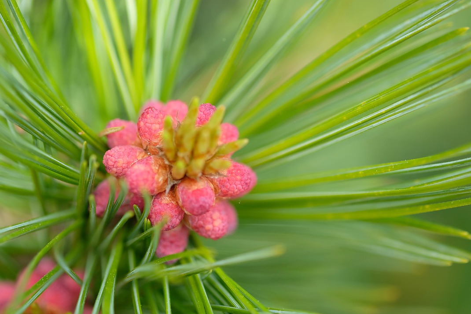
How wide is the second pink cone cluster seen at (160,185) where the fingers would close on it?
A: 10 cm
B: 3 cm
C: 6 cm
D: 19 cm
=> B
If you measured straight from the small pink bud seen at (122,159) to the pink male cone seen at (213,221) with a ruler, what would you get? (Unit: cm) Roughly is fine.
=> 2 cm
